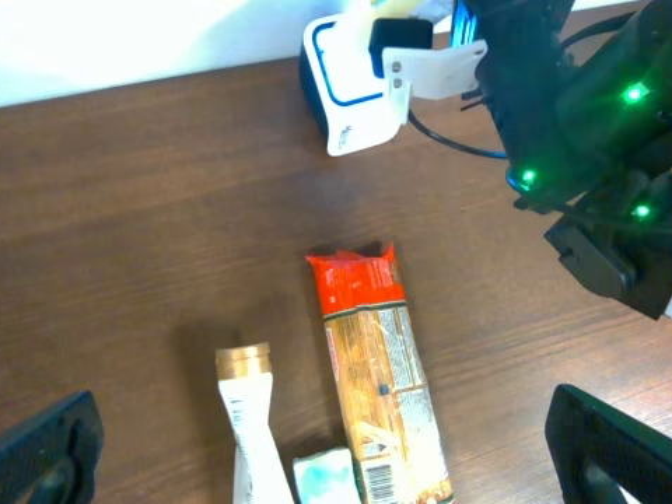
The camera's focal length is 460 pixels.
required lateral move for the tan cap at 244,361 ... Left.
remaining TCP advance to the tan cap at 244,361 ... 9.3 inches.
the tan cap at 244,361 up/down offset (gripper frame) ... Down: 7.2 inches.
